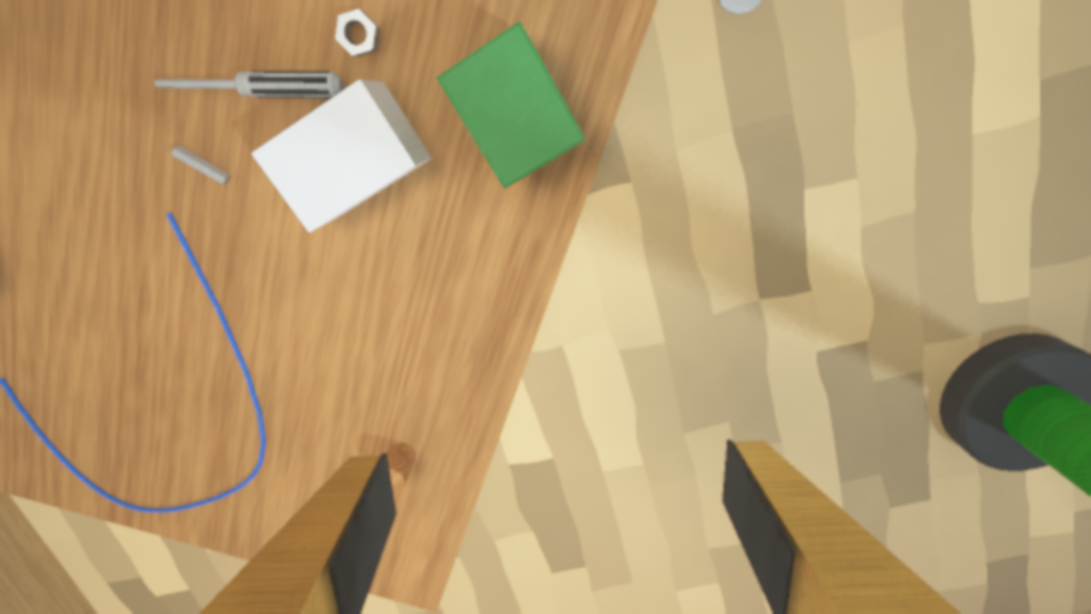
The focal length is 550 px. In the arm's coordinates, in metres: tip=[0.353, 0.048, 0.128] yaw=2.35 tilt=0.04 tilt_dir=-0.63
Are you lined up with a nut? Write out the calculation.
Nut: pixel (345, 33)
Spot straight below the gripper: (562, 245)
Gap right in the picture ≈ -0.111 m
Gap up in the picture ≈ 0.120 m
Picture right, in the arm's axes = (cos(yaw), sin(yaw)) = (cos(2.35), sin(2.35)) = (-0.703, 0.711)
Picture up, in the arm's axes = (-sin(yaw), cos(yaw)) = (-0.711, -0.703)
Move = gap right × picture right + gap up × picture up = -0.111 × (-0.703, 0.711) + 0.120 × (-0.711, -0.703) = (-0.007, -0.163) m
New position = tip + move = (0.353, 0.048) + (-0.007, -0.163) = (0.346, -0.115) m
Length of the move = √((-0.007)² + (-0.163)²) = 0.163 m
Lined up (within 0.02 m)? 0.163 ≥ 0.02, so no
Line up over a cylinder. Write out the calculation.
Cylinder: pixel (399, 464)
Spot straight below the gripper: (562, 245)
Gap right in the picture ≈ -0.112 m
Gap up in the picture ≈ -0.139 m
Picture right, in the arm's axes = (cos(yaw), sin(yaw)) = (cos(2.35), sin(2.35)) = (-0.703, 0.711)
Picture up, in the arm's axes = (-sin(yaw), cos(yaw)) = (-0.711, -0.703)
Move = gap right × picture right + gap up × picture up = -0.112 × (-0.703, 0.711) + (-0.139) × (-0.711, -0.703) = (0.178, 0.018) m
New position = tip + move = (0.353, 0.048) + (0.178, 0.018) = (0.531, 0.066) m
Length of the move = √(0.178² + 0.018²) = 0.179 m
Already lined up (within 0.02 m)? 0.179 ≥ 0.02, so no
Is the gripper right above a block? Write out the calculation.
Block: pixel (512, 106)
Spot straight below the gripper: (562, 245)
Gap right in the picture ≈ -0.020 m
Gap up in the picture ≈ 0.080 m
Picture right, in the arm's axes = (cos(yaw), sin(yaw)) = (cos(2.35), sin(2.35)) = (-0.703, 0.711)
Picture up, in the arm's axes = (-sin(yaw), cos(yaw)) = (-0.711, -0.703)
Move = gap right × picture right + gap up × picture up = -0.020 × (-0.703, 0.711) + 0.080 × (-0.711, -0.703) = (-0.043, -0.070) m
New position = tip + move = (0.353, 0.048) + (-0.043, -0.070) = (0.310, -0.022) m
Length of the move = √((-0.043)² + (-0.070)²) = 0.082 m
Lined up (within 0.02 m)? 0.082 ≥ 0.02, so no
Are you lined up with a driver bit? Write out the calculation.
Driver bit: pixel (202, 164)
Spot straight below the gripper: (562, 245)
Gap right in the picture ≈ -0.206 m
Gap up in the picture ≈ 0.056 m
Picture right, in the arm's axes = (cos(yaw), sin(yaw)) = (cos(2.35), sin(2.35)) = (-0.703, 0.711)
Picture up, in the arm's axes = (-sin(yaw), cos(yaw)) = (-0.711, -0.703)
Move = gap right × picture right + gap up × picture up = -0.206 × (-0.703, 0.711) + 0.056 × (-0.711, -0.703) = (0.105, -0.186) m
New position = tip + move = (0.353, 0.048) + (0.105, -0.186) = (0.458, -0.138) m
Length of the move = √(0.105² + (-0.186)²) = 0.214 m
Lined up (within 0.02 m)? 0.214 ≥ 0.02, so no
